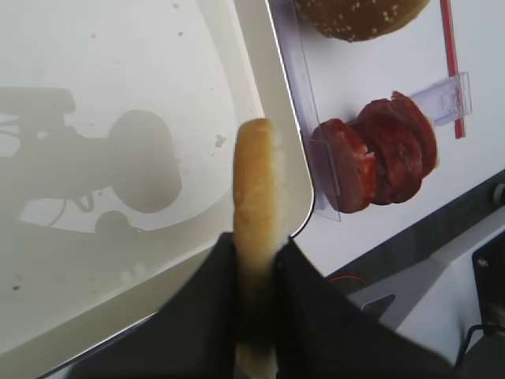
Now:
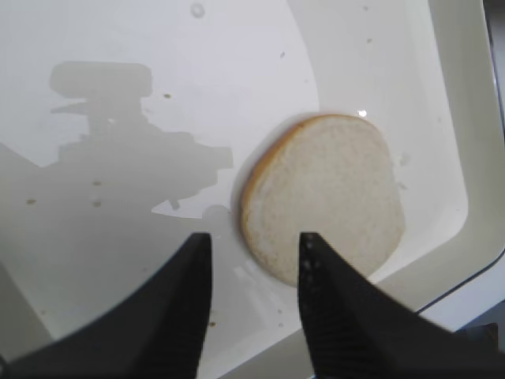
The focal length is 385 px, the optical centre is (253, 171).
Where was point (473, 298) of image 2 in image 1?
hidden
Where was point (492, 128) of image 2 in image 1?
[288, 117]
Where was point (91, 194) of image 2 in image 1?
out of view
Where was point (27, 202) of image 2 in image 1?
out of view
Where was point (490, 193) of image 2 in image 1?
[295, 175]
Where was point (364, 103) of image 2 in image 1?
[175, 87]
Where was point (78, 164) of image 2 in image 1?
out of view
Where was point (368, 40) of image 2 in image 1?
[177, 33]
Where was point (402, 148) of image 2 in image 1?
[216, 131]
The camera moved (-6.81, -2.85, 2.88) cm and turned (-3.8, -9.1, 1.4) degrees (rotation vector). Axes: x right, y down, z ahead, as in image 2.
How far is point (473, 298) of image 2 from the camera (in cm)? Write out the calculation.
Same point in image 1: hidden, so can't triangulate
Depth by eye ≈ 26.4 cm
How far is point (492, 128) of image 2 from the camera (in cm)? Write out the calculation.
Same point in image 1: (288, 117)
Lens distortion: small
Corrected for the turn = (288, 117) rotated by (3.8, 9.1, -1.4) degrees = (350, 87)
Parallax in x = 350 - 492 = -142 px
Pixels from centre = 350 - 253 = 97 px
Depth = (focal length * move right - pixels from centre * move ahead) / parallax = (385 * (-6.81) - 97 * 2.88) / (-142) = (-2621.85 - 279.36) / (-142) = -2901.21 / (-142) = 20.4 cm
